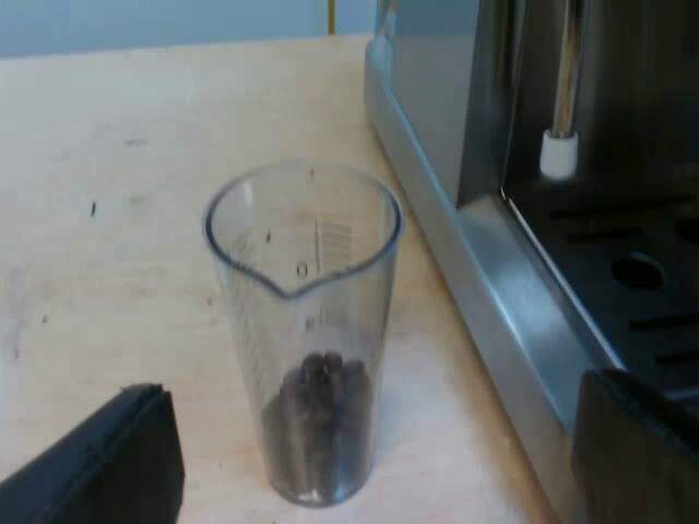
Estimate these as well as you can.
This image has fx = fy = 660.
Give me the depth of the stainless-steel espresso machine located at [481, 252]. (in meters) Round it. The range from the camera to the stainless-steel espresso machine located at [481, 252] is 0.26 meters.
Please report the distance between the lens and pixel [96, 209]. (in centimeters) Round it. Seen from the camera, pixel [96, 209] lies at a depth of 36 centimeters.
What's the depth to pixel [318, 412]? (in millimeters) The depth of pixel [318, 412] is 197 millimeters.
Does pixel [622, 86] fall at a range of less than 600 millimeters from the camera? Yes
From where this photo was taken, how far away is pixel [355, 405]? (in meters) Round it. Looking through the camera, pixel [355, 405] is about 0.20 meters away.
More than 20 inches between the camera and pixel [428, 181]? No
